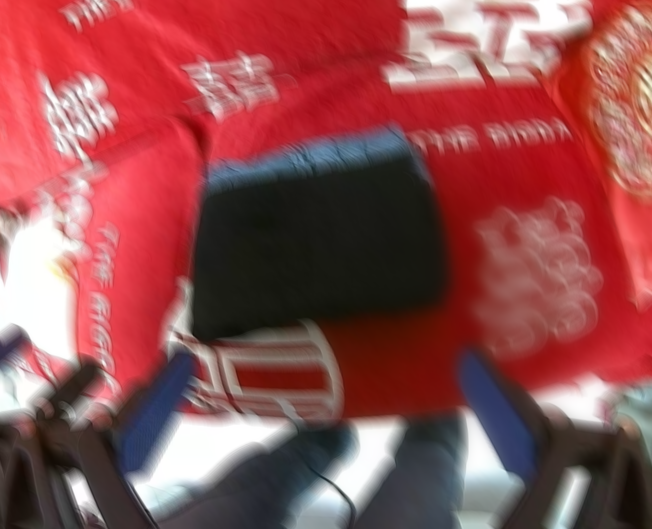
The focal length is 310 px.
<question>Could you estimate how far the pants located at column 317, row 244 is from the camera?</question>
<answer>Around 0.30 meters</answer>
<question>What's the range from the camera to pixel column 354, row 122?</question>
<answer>Around 0.42 meters</answer>
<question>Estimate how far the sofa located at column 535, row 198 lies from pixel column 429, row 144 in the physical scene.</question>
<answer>Around 0.16 meters</answer>
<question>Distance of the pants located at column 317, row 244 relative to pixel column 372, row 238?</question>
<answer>Around 0.05 meters</answer>
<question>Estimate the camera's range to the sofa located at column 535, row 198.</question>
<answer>Around 0.33 meters</answer>
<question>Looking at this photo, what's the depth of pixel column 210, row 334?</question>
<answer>Around 0.33 meters</answer>
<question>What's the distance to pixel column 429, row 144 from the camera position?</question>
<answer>Around 0.38 meters</answer>
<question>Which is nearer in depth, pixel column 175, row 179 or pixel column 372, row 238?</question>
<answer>Pixel column 372, row 238</answer>
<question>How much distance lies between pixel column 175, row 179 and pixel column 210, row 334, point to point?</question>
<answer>Around 0.31 meters</answer>
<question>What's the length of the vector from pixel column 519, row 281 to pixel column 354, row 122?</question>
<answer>Around 0.32 meters</answer>
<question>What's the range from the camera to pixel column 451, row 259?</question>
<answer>Around 0.34 meters</answer>
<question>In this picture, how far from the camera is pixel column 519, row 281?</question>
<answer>Around 0.32 meters</answer>
